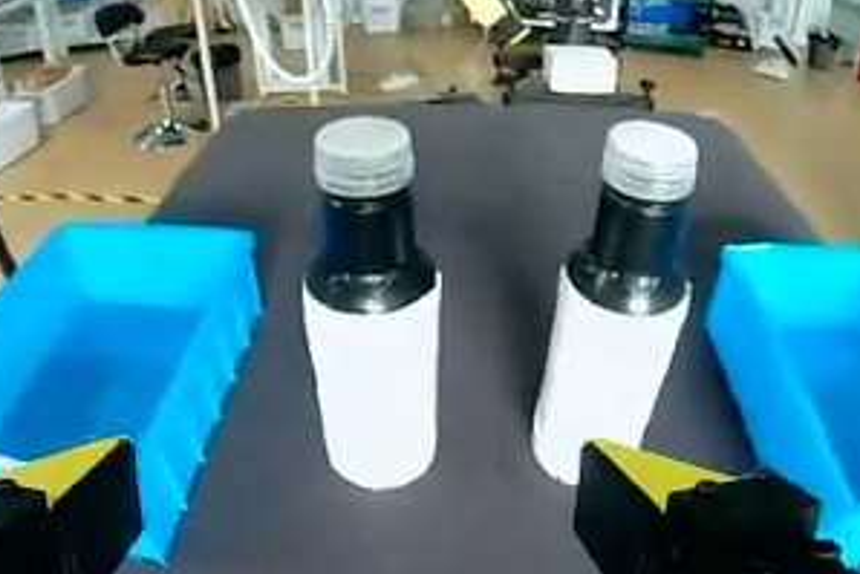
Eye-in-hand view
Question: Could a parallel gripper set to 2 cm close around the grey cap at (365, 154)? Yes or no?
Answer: No

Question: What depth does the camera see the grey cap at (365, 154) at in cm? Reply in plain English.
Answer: From where the picture was taken, the grey cap at (365, 154) is about 23.1 cm away.

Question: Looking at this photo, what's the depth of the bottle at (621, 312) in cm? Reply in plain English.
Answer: The estimated depth of the bottle at (621, 312) from the camera is 24.9 cm.

